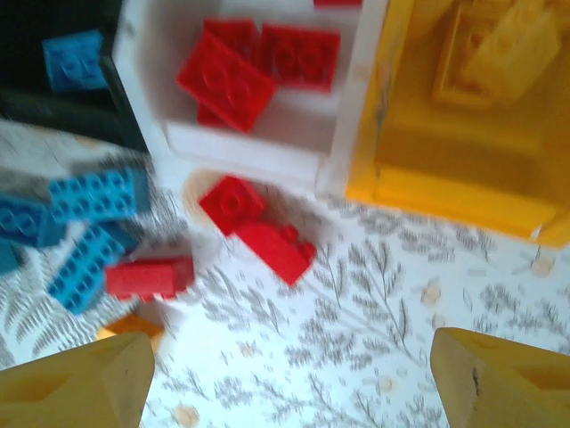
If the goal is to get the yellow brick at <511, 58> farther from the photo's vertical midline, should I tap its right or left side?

left

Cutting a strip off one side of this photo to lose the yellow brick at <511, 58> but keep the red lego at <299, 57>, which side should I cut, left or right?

right

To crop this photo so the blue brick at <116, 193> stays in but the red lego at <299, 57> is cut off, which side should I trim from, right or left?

right

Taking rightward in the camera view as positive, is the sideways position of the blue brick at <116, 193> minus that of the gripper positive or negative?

negative

